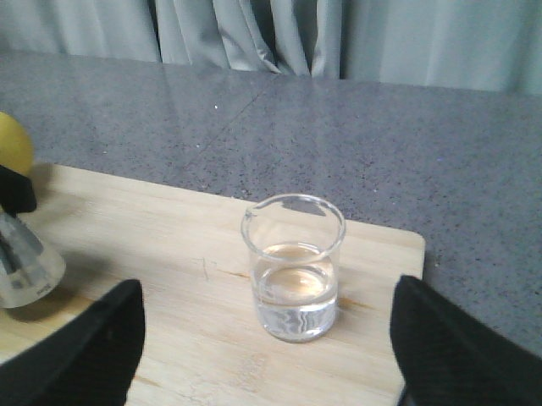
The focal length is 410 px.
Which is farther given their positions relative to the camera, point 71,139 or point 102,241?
point 71,139

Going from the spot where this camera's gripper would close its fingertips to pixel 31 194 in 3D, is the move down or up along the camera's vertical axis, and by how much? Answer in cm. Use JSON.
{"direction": "up", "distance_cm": 3.1}

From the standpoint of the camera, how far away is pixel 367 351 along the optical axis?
0.202 m

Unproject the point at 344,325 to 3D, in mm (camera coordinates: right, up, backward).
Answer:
(36, -68, -215)

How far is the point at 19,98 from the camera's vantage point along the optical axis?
550mm

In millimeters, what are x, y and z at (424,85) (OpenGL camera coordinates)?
(195, 141, -540)

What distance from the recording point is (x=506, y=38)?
48.2cm

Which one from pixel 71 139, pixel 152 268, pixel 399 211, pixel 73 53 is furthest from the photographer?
pixel 73 53

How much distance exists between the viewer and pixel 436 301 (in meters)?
0.096

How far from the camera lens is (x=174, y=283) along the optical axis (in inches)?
9.59

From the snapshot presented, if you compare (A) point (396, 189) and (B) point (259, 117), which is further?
(B) point (259, 117)

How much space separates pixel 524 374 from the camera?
6.9cm

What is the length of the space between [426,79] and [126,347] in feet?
1.737

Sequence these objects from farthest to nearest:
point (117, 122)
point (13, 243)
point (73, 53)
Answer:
point (73, 53)
point (117, 122)
point (13, 243)

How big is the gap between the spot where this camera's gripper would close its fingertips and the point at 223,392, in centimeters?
9.4

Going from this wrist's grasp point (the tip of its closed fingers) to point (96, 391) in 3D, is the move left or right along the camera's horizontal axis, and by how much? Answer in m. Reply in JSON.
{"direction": "left", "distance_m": 0.036}

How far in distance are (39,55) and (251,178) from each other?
559mm

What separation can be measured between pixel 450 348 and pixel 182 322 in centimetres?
16.4

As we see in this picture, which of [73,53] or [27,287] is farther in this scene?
[73,53]

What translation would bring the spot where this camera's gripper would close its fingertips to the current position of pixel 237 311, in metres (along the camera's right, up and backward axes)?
(-0.021, -0.032, -0.108)

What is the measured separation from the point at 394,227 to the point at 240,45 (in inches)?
15.67

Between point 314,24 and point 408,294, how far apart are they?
508 millimetres

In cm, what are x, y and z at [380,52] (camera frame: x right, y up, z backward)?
(14.3, 19.0, -56.2)

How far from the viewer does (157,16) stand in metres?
0.626

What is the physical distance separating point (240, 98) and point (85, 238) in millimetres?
296

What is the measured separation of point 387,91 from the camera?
0.524 meters

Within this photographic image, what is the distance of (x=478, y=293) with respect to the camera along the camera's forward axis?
252mm
